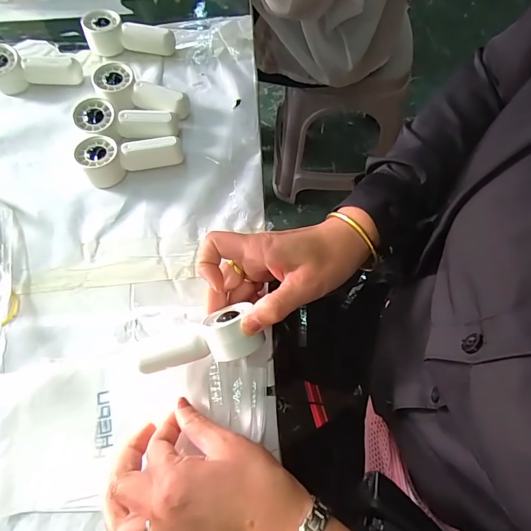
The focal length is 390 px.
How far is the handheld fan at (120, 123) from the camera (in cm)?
43.5
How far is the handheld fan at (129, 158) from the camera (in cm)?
42.3
